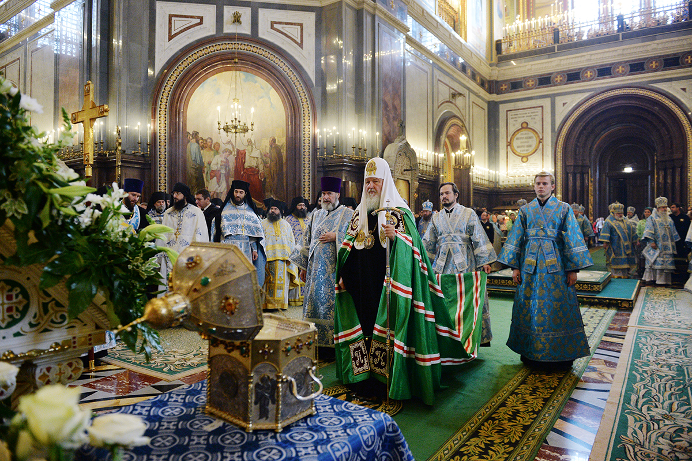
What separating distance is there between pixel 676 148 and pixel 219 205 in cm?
1750

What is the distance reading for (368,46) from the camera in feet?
36.8

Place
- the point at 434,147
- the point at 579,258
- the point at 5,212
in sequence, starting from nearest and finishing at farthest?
the point at 5,212 < the point at 579,258 < the point at 434,147

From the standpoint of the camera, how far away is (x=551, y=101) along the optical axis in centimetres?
1877

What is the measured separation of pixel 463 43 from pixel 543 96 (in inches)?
174

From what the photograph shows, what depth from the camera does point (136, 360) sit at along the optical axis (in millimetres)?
4648

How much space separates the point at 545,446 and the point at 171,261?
259 centimetres

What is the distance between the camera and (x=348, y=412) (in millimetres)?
1307

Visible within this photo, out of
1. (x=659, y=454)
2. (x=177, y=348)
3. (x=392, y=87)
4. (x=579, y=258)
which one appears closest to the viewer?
(x=659, y=454)

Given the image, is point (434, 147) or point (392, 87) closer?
point (392, 87)

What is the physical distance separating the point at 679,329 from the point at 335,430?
6.60 meters

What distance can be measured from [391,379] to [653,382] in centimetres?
252

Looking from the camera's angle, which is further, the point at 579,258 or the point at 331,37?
the point at 331,37

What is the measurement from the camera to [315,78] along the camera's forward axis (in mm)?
10977

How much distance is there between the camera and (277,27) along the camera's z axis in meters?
10.8

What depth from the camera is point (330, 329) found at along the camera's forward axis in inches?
182

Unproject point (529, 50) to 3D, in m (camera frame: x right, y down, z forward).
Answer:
(7.85, -7.72, 18.94)

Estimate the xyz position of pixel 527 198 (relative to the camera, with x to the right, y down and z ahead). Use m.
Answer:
(7.74, -1.35, 18.84)

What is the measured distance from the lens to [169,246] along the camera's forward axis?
613cm

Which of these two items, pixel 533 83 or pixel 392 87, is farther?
pixel 533 83

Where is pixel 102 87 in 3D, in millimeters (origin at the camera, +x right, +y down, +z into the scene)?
(-5173, -3044, 9398)

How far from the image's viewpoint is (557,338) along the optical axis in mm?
4152

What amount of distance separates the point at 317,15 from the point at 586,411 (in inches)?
415
